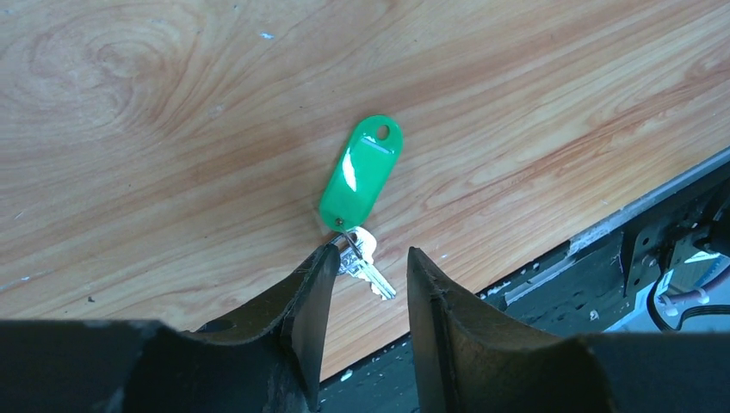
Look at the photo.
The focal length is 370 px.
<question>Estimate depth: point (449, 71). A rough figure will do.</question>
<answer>Approx. 14 centimetres.</answer>
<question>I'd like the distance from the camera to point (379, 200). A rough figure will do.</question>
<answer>Approx. 16 centimetres.</answer>
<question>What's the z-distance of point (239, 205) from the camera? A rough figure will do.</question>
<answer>Approx. 13 centimetres.</answer>
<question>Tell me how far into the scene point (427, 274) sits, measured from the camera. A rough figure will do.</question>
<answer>Approx. 11 centimetres.</answer>
